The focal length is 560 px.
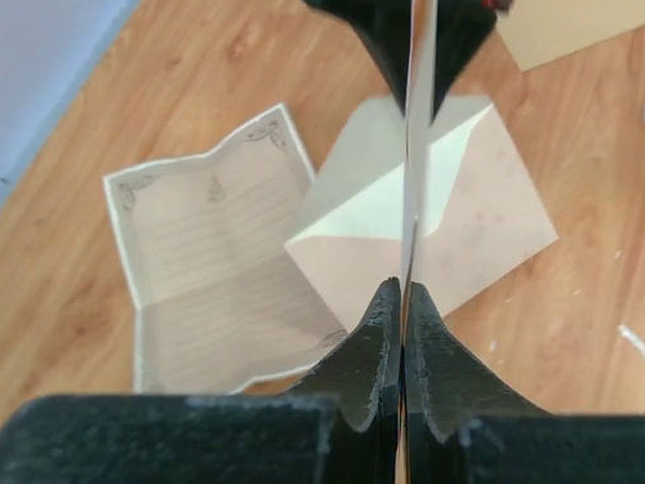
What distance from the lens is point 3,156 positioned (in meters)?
0.62

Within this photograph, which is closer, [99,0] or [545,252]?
[545,252]

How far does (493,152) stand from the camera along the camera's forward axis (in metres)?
0.33

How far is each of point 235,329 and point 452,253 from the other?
0.22 metres

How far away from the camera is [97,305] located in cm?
52.5

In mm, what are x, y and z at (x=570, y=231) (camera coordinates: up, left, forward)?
(8, -203, 433)

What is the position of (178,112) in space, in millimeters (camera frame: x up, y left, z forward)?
(131, 143, 590)

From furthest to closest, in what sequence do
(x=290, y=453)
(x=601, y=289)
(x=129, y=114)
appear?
(x=129, y=114)
(x=601, y=289)
(x=290, y=453)

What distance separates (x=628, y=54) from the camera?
0.48 metres

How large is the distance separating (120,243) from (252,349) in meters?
0.14

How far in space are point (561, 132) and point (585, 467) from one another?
1.620ft

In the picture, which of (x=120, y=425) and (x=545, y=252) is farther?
(x=545, y=252)

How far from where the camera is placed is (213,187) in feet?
1.62

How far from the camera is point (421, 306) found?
0.395ft

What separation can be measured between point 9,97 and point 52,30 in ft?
0.27

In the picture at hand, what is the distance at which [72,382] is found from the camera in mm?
502

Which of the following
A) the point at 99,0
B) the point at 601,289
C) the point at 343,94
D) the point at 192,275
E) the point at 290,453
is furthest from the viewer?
the point at 99,0

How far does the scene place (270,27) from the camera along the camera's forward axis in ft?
1.99

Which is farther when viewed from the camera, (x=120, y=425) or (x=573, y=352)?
(x=573, y=352)

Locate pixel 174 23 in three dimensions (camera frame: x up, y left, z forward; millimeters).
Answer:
(242, 161, 643)

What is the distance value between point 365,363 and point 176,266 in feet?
1.39

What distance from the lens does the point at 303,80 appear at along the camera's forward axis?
0.56m

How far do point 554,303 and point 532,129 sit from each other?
162mm
